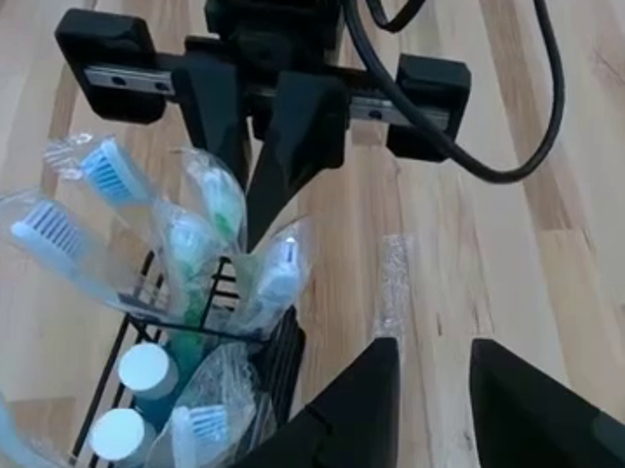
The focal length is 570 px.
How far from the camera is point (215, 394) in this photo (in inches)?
6.94

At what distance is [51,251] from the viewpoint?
226 mm

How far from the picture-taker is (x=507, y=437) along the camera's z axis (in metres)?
0.08

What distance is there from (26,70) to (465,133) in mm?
368

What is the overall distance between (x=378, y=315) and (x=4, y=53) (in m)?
0.39

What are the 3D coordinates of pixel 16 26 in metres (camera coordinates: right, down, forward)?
(-0.254, -0.179, 0.533)

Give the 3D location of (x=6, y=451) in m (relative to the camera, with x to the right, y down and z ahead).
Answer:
(-0.103, 0.074, 0.200)

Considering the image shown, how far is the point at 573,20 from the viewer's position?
20.61 inches

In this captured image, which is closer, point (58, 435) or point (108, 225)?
point (58, 435)

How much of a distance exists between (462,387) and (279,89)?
0.727ft

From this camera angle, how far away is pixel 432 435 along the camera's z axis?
13.33 inches

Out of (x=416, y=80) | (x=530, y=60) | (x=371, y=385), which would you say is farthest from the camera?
(x=530, y=60)

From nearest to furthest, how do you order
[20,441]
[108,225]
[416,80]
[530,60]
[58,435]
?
1. [20,441]
2. [416,80]
3. [58,435]
4. [108,225]
5. [530,60]

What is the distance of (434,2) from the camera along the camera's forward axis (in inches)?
21.18

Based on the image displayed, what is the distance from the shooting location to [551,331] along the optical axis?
14.51 inches

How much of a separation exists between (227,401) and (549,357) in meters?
0.26

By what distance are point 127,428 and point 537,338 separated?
26.0cm

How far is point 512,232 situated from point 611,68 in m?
0.21

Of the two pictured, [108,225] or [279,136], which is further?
[108,225]

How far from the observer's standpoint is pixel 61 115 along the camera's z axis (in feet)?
1.57

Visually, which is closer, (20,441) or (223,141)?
(20,441)

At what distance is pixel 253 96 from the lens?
26.9cm

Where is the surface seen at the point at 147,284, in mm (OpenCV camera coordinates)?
(-77, 24, 277)
